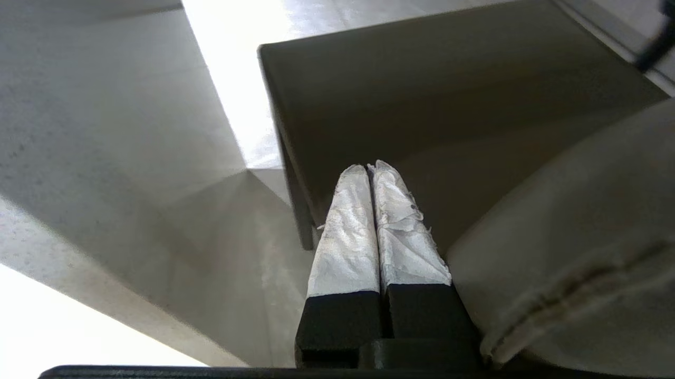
- What is the distance between the camera and pixel [151, 223]? Answer in cm.
- 36.7 centimetres
- Let me check the distance from pixel [513, 120] to pixel [98, 197]. Answer in cm.
- 35.4 centimetres
- Which is the far one, pixel [98, 197] or pixel [368, 86]?
- Pixel [368, 86]
- Need depth of pixel [187, 336] from the camera. Answer in cm.
- 40.5 centimetres
- Find the depth of pixel [513, 120]. Answer in cm.
- 30.1 centimetres
- How far from the camera would you say pixel [138, 249] is? Answer in cm.
- 32.7 centimetres
- Next, the distance between pixel [138, 249] and pixel [381, 117]. Answer in cm.
- 26.0 centimetres
